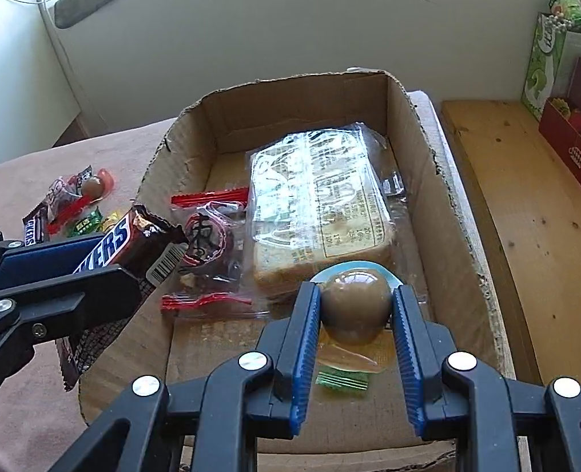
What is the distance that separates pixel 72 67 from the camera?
27.72 inches

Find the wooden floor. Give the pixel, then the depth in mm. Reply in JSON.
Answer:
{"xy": [579, 273], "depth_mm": 399}

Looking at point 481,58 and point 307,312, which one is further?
point 481,58

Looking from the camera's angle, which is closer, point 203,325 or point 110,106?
point 203,325

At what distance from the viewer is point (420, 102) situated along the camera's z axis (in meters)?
0.309

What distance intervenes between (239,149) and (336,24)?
48.5 cm

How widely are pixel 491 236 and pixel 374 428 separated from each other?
0.463 meters

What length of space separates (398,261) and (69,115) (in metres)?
0.956

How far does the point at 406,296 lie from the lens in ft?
0.353

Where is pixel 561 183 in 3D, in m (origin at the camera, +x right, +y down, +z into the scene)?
(0.498, -0.090, 0.508)

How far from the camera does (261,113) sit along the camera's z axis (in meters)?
0.282

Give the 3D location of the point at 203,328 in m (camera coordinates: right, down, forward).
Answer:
(-0.052, 0.054, 0.200)

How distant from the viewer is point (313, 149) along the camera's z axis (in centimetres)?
22.1

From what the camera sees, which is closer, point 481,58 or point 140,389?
point 140,389

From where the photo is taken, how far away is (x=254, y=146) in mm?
304

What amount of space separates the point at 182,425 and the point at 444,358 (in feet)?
0.212

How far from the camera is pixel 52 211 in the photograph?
29.1cm

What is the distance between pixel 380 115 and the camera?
0.883ft
